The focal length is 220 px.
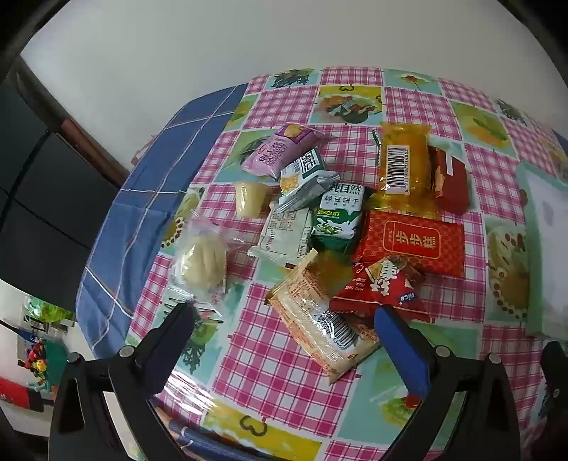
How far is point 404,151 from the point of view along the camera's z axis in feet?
0.576

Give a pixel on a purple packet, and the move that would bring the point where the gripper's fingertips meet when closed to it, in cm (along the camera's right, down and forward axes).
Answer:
[280, 150], offset (-0.2, -14.7, 11.7)

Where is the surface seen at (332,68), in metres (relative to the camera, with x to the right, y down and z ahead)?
(0.103, -0.365, 0.338)

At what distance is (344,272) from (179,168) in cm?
35.0

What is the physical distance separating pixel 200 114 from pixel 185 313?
0.542m

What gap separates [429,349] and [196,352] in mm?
215

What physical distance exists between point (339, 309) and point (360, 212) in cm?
9.7

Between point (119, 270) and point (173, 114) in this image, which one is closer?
point (119, 270)

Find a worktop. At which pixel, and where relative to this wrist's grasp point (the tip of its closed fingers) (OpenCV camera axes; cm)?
(284, 383), offset (0.2, 8.6, 3.1)

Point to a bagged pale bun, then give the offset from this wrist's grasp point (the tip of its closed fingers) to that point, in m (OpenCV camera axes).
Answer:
[204, 264], offset (-0.078, -0.014, 0.076)

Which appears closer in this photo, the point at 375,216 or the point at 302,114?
the point at 375,216

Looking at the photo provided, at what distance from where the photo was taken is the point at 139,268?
11.33 inches

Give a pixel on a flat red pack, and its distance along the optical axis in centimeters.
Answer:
(414, 243), 17.7 centimeters

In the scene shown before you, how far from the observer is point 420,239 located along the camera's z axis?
0.176 meters

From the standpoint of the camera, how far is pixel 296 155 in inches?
10.10

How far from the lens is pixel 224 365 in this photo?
0.604ft

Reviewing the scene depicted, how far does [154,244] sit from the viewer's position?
0.297 meters

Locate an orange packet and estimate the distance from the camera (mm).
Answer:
(403, 159), 177 mm

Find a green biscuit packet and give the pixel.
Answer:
(339, 220)

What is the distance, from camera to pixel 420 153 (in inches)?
6.68

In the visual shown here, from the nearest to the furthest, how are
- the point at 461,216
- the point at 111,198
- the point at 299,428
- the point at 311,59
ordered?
the point at 299,428 < the point at 461,216 < the point at 311,59 < the point at 111,198

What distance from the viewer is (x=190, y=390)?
17.7cm

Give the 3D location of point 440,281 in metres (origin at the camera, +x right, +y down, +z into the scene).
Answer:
(0.148, 0.035, 0.164)
